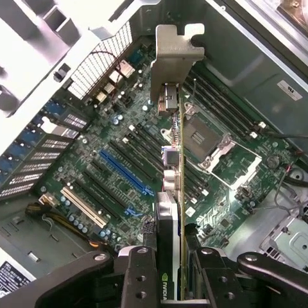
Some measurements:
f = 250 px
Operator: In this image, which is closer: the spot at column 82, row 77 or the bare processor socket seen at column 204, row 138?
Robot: spot at column 82, row 77
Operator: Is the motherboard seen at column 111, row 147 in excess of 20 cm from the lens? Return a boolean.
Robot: True
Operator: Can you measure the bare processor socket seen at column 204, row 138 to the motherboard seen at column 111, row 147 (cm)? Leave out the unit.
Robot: 14.6
